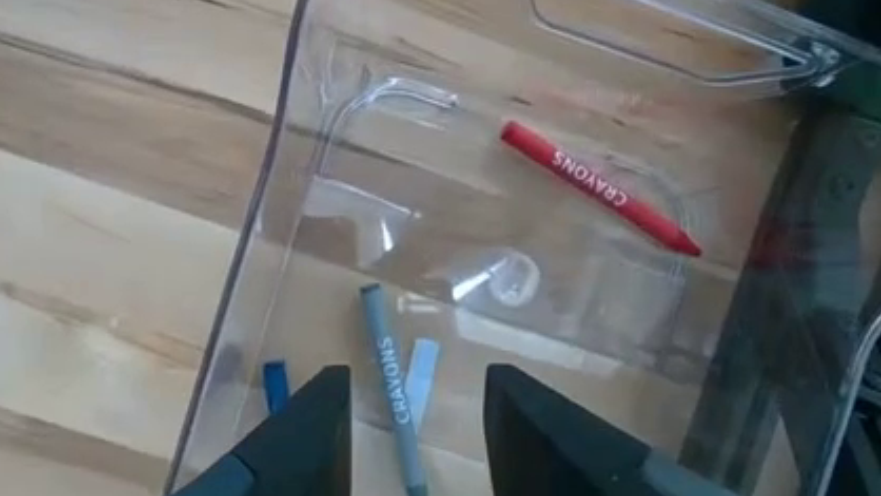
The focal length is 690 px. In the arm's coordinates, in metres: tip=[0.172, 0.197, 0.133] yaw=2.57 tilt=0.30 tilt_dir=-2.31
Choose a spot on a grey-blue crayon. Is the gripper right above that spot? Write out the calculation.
Grey-blue crayon: at (372, 294)
Spot straight below the gripper: (371, 301)
Error right in the image: about 0.000 m
Error up in the image: about 0.002 m
Image right, in the arm's axes = (cos(yaw), sin(yaw)) = (cos(2.57), sin(2.57)) = (-0.841, 0.541)
Image up, in the arm's axes = (-sin(yaw), cos(yaw)) = (-0.541, -0.841)
Move = error right * image right + error up * image up = 0.000 * (-0.841, 0.541) + 0.002 * (-0.541, -0.841) = (-0.001, -0.002) m
New position = tip + move = (0.172, 0.197) + (-0.001, -0.002) = (0.171, 0.195) m
Distance to move = sqrt((-0.001)^2 + (-0.002)^2) = 0.002 m
Lined up (within 0.02 m)? 0.002 < 0.02, so yes
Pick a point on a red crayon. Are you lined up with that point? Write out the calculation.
Red crayon: at (568, 167)
Spot straight below the gripper: (371, 301)
Error right in the image: about 0.072 m
Error up in the image: about 0.050 m
Image right, in the arm's axes = (cos(yaw), sin(yaw)) = (cos(2.57), sin(2.57)) = (-0.841, 0.541)
Image up, in the arm's axes = (-sin(yaw), cos(yaw)) = (-0.541, -0.841)
Move = error right * image right + error up * image up = 0.072 * (-0.841, 0.541) + 0.050 * (-0.541, -0.841) = (-0.088, -0.003) m
New position = tip + move = (0.172, 0.197) + (-0.088, -0.003) = (0.084, 0.194) m
Distance to move = sqrt((-0.088)^2 + (-0.003)^2) = 0.088 m
Lined up (within 0.02 m)? 0.088 >= 0.02, so no
